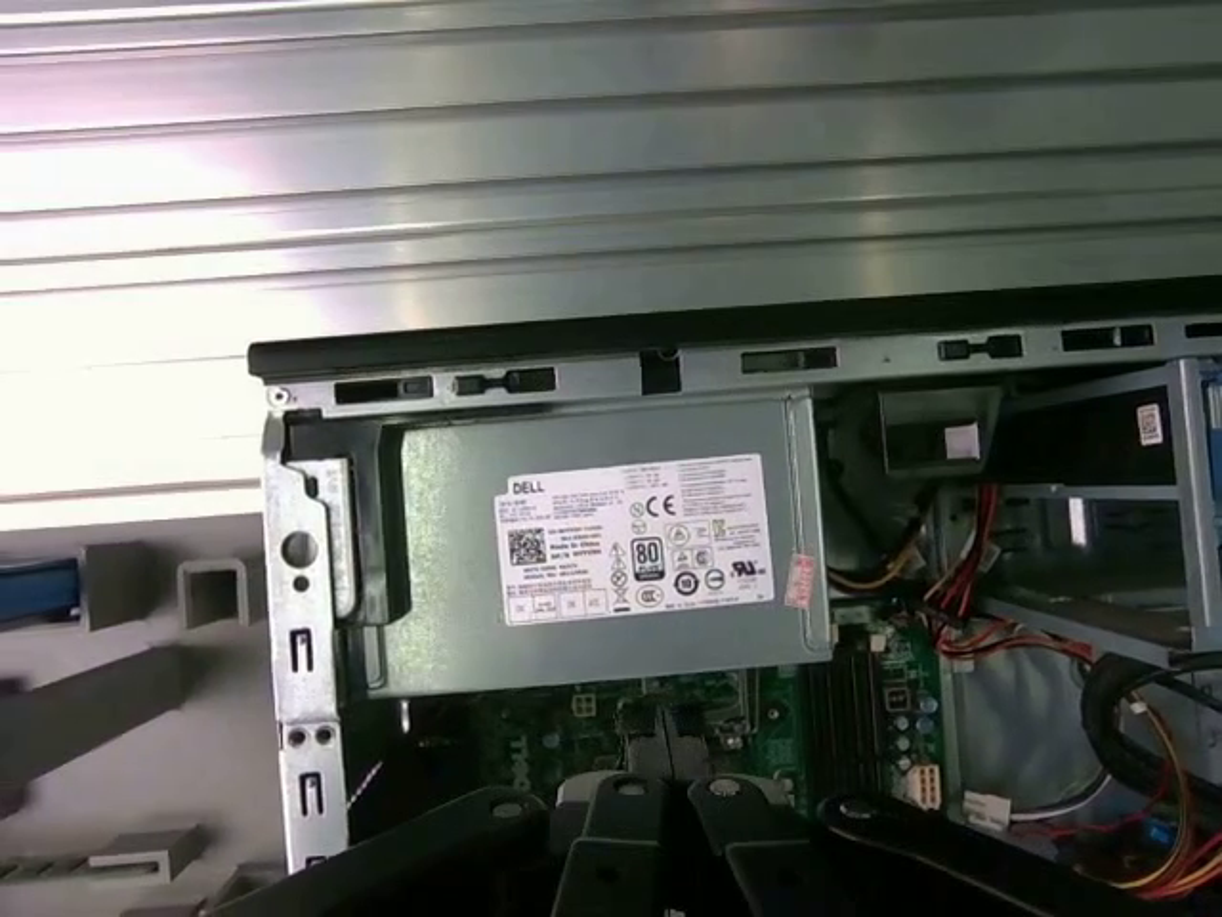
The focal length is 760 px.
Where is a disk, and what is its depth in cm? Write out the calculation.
Position in the image: (39, 587)
Edge pixels: (35, 565), (42, 620)
Apparent size = √((42 - 35)² + (620 - 565)²) = 55 px
True size ≈ 2.3 cm
Depth = focal length × true size / apparent size = 760 × 2.3 / 55 = 31.8 cm
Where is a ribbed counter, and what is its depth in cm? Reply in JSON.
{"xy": [611, 172], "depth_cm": 37.6}
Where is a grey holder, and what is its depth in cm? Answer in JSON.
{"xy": [212, 595], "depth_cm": 33.7}
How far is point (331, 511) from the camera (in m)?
0.201
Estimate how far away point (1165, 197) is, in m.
0.382
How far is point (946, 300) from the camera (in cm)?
20.9
